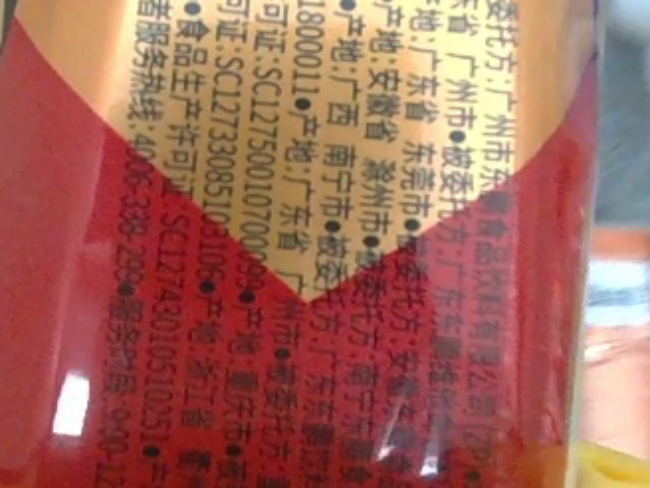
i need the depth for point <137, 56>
6 centimetres
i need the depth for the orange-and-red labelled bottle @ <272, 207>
6 centimetres
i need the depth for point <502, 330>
6 centimetres
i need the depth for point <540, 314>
6 centimetres
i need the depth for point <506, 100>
6 centimetres
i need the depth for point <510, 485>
6 centimetres
